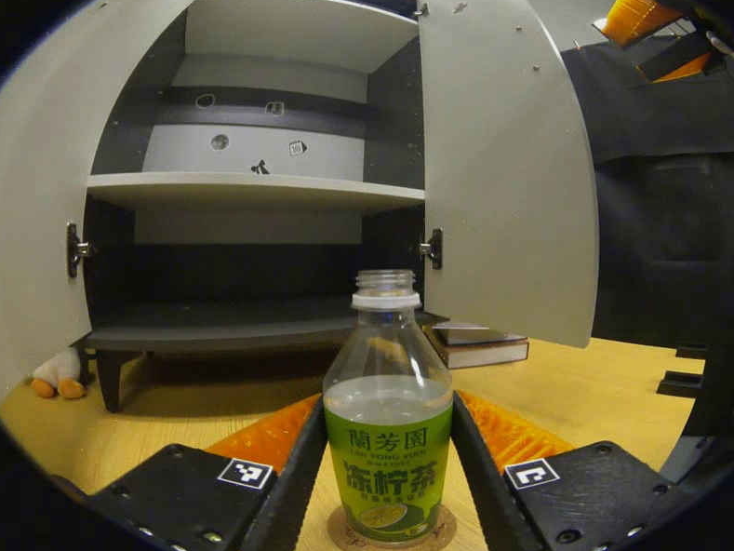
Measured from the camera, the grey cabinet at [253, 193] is 36.0 centimeters away.
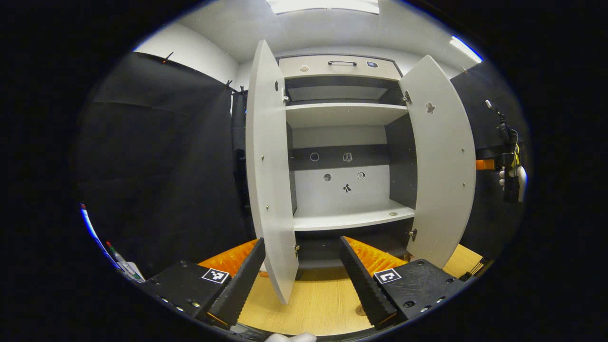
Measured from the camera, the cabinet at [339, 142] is 71.0 centimeters away.
